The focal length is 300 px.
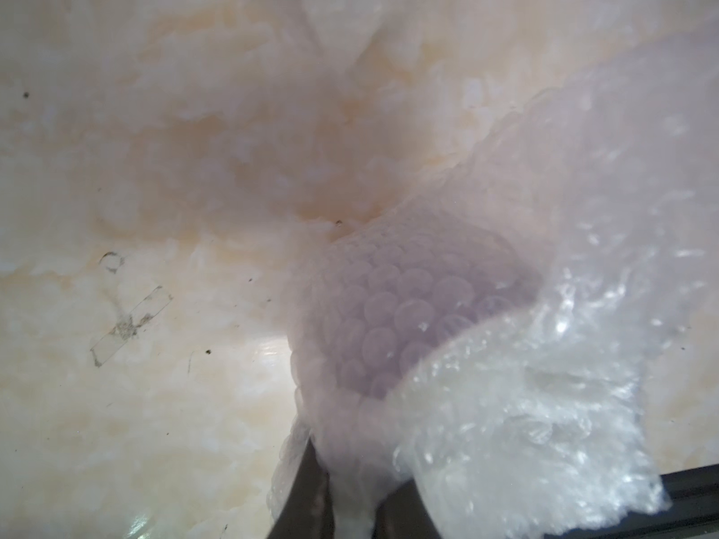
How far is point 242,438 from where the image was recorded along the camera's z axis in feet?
0.715

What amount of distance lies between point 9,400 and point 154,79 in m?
0.223

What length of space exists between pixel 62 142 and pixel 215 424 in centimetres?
19.2

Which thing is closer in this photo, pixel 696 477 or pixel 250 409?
pixel 250 409

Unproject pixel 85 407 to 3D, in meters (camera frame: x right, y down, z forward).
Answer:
(-0.189, 0.089, 0.201)

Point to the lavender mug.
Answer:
[403,303]

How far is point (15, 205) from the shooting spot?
0.559 feet

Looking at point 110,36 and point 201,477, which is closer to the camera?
point 110,36

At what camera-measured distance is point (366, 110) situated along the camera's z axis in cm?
18.0

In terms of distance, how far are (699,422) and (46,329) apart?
0.485m

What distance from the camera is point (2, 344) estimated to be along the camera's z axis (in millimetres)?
187

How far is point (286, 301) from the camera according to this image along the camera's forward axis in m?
0.199

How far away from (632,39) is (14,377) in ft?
1.450

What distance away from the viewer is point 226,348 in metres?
0.202

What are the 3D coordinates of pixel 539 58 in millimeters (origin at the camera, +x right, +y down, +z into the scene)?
(108, -120, 184)

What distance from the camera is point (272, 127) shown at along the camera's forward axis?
17.7cm

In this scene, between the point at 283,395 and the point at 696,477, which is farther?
the point at 696,477

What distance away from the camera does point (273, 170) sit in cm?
18.2
